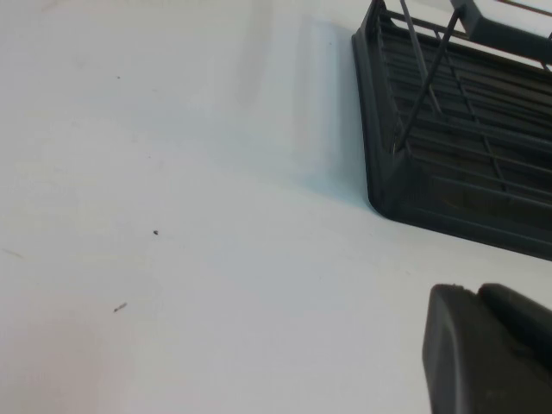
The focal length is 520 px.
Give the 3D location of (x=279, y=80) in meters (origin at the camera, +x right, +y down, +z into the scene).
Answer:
(0.002, -0.117, 0.465)

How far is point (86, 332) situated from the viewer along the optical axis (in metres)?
0.244

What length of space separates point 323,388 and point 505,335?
0.169m

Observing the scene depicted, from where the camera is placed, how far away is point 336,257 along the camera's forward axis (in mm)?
314

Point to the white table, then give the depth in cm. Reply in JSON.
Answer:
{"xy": [172, 216], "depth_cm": 31.2}

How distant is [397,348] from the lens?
0.892 ft

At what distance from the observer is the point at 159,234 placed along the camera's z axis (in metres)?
0.299

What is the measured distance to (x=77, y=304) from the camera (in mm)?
254

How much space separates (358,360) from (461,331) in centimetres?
18.0

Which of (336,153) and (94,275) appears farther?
(336,153)

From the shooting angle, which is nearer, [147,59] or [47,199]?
[47,199]

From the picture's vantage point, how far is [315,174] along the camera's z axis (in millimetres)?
373

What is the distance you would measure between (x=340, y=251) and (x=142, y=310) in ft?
0.402

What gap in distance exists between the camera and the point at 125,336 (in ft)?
0.809

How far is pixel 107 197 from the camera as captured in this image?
31.1 cm

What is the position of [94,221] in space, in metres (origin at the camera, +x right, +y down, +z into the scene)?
(-0.103, 0.005, 0.296)

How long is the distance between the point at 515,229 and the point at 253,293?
0.598 feet

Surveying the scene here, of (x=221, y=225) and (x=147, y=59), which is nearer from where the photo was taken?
(x=221, y=225)
